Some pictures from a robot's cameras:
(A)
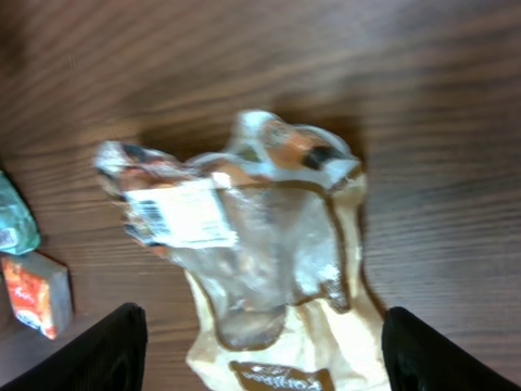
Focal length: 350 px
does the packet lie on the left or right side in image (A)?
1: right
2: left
2: left
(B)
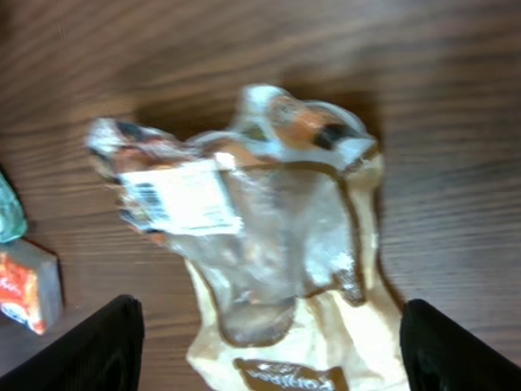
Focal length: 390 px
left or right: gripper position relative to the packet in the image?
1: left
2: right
2: right
